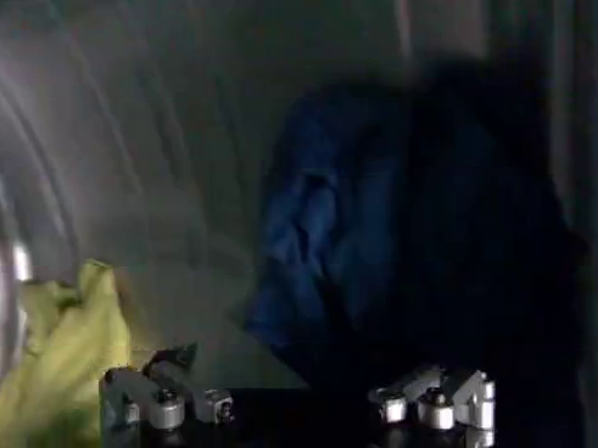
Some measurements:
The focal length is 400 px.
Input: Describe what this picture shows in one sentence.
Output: A gripper's metal jaws face a dark blue piece of fabric and a smaller yellow-green piece of fabric inside a dim, curved, grey metallic space.
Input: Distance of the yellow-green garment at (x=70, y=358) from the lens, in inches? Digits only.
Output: 10.5
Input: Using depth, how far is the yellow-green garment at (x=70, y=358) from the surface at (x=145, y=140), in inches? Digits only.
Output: 6.3
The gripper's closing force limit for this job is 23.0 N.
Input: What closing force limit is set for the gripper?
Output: 23.0 N
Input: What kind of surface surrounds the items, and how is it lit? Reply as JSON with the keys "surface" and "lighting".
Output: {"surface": "curved grey metallic-looking wall", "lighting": "dim"}
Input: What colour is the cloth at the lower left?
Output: Yellow-green
